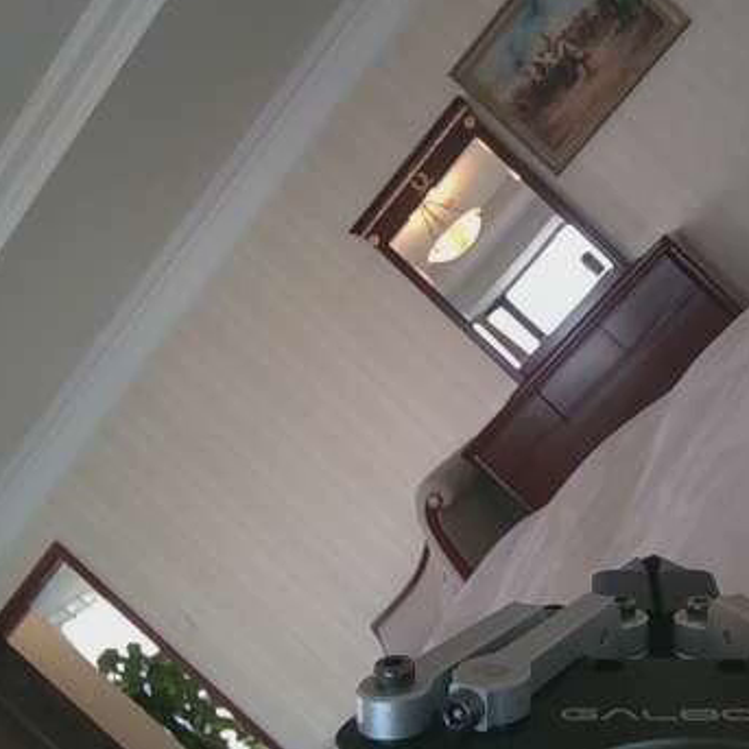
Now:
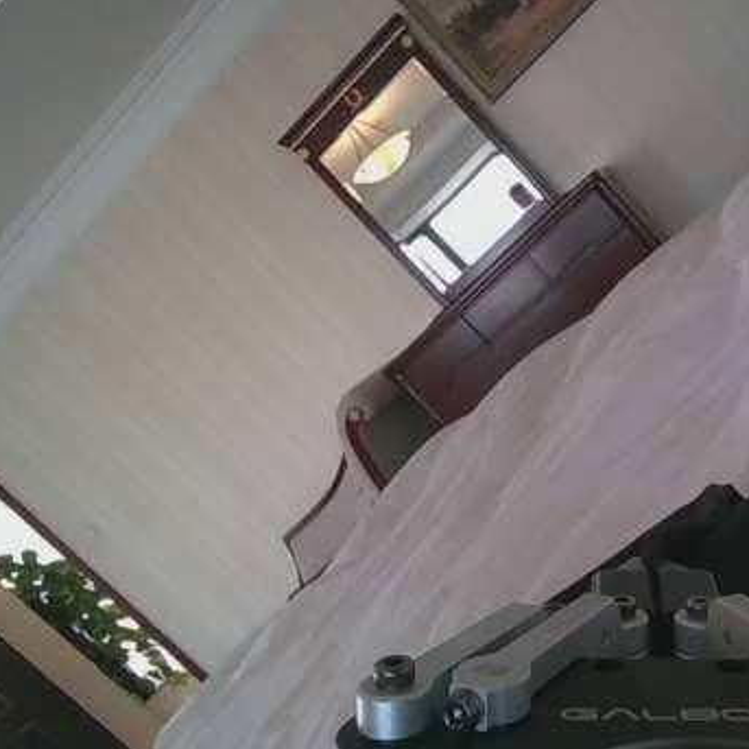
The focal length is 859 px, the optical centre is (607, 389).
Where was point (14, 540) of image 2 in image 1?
[116, 635]
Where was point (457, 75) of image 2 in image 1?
[521, 151]
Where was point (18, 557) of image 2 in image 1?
[123, 650]
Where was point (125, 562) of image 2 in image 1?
[220, 653]
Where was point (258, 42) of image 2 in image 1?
[328, 136]
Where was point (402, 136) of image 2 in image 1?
[474, 213]
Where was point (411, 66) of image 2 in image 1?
[476, 146]
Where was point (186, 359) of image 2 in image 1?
[271, 449]
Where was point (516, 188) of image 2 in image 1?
[586, 258]
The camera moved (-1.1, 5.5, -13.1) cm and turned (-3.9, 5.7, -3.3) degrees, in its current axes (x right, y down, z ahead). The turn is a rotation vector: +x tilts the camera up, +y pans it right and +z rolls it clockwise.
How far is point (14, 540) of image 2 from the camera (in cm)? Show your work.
In image 1: (116, 635)
Lens distortion: too large to triangulate
Estimated depth ≈ 449.5 cm
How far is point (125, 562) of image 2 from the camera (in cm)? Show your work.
In image 1: (220, 653)
Lens distortion: small
With the camera's turn undone = (220, 653) rotated by (3.9, -5.7, 3.3) degrees = (107, 576)
Parallax in x = 107 − 125 = -18 px
Pixels from centre = 107 − 607 = -500 px
Depth = (focal length × move right − pixels from centre × move ahead) / parallax = (859 × (-1.1) − (-500) × (-13.1)) / (-18) = (-944.9 − 6550) / (-18) = -7494.9 / (-18) = 416.4 cm
